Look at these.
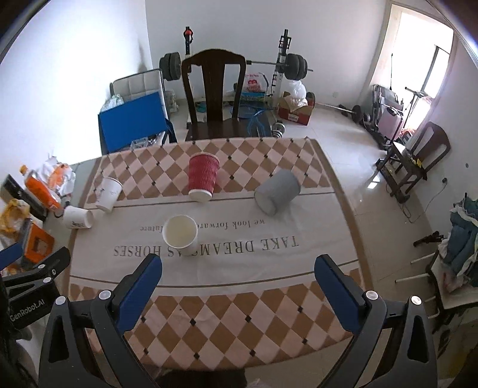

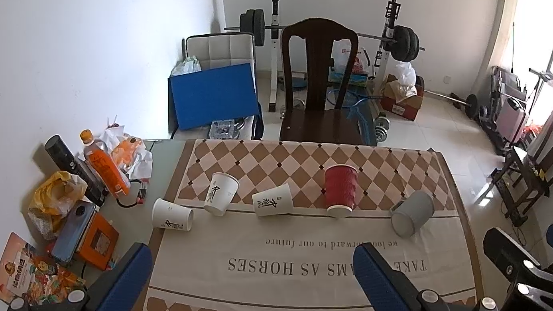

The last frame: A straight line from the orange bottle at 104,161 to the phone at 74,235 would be 200 millimetres long.
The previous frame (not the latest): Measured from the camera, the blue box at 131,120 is 957 millimetres away.
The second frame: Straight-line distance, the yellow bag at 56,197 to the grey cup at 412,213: 846 millimetres.
